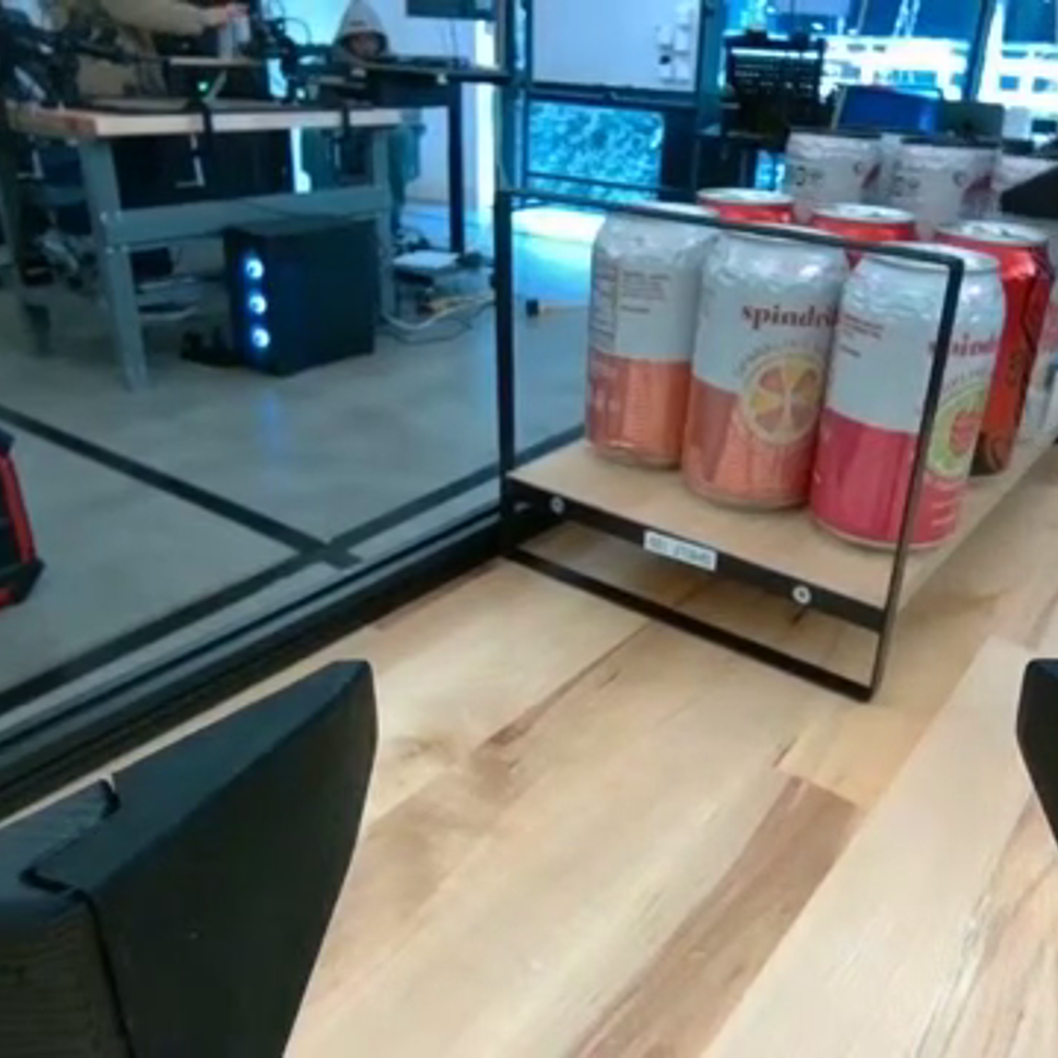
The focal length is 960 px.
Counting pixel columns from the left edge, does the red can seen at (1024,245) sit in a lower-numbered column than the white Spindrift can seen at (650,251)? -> no
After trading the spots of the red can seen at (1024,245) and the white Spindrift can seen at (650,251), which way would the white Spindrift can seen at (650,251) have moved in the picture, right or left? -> right
